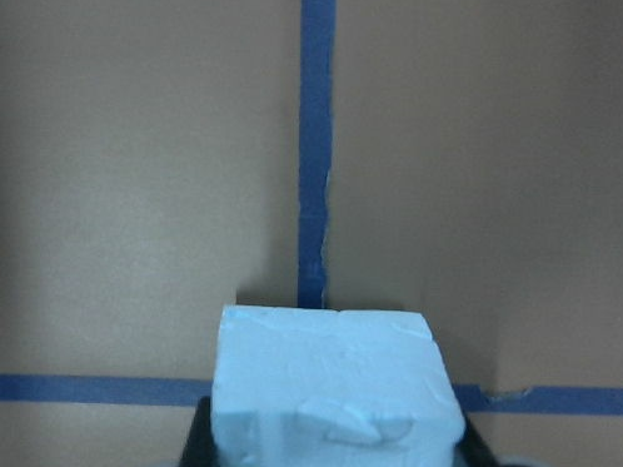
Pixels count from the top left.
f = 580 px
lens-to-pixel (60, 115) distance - 17.5 cm
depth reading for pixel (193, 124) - 17.5 cm
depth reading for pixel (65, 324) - 19.0 cm
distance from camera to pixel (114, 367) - 19.3 cm
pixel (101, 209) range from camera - 18.1 cm
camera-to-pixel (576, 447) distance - 19.6 cm
